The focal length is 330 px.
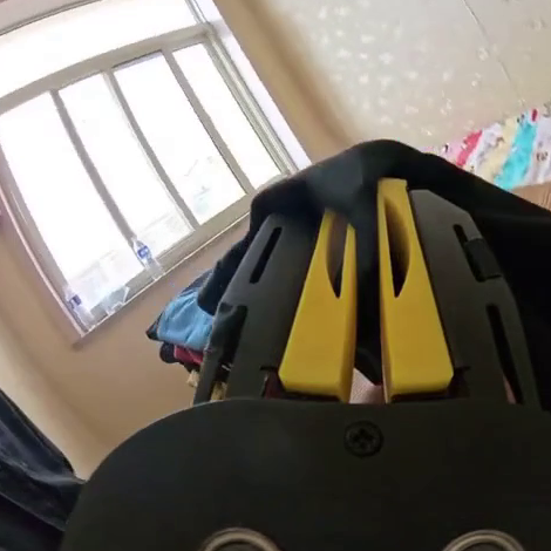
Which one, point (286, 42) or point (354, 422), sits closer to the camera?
point (354, 422)

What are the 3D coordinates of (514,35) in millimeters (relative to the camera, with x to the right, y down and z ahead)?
(998, -1001, 882)

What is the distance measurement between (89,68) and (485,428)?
96.93 inches

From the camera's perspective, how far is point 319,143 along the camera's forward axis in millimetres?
2144

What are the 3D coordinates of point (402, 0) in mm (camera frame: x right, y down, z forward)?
(577, -1361, 1158)

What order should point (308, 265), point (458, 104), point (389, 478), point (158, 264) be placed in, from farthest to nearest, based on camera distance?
1. point (158, 264)
2. point (458, 104)
3. point (308, 265)
4. point (389, 478)

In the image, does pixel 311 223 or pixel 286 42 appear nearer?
pixel 311 223

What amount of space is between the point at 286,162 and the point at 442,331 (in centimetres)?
227.0

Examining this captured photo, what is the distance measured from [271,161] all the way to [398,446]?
91.35 inches

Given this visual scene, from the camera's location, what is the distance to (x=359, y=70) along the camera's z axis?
1.640 meters

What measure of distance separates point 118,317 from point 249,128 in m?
1.481

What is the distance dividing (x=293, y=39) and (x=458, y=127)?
130.9 centimetres

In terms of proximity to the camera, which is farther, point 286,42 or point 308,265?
point 286,42

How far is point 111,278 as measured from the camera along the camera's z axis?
1.725 meters

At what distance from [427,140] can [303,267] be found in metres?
1.874

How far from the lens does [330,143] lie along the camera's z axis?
2.180 m

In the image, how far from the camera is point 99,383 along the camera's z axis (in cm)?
157.7

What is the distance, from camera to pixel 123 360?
5.373ft

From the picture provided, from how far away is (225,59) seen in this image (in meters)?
2.073

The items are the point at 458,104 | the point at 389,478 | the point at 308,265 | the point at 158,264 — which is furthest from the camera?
the point at 158,264

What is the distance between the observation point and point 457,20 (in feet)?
3.371

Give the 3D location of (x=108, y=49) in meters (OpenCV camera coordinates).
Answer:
(-1.242, -1.387, 1.780)

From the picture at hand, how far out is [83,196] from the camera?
1.700m
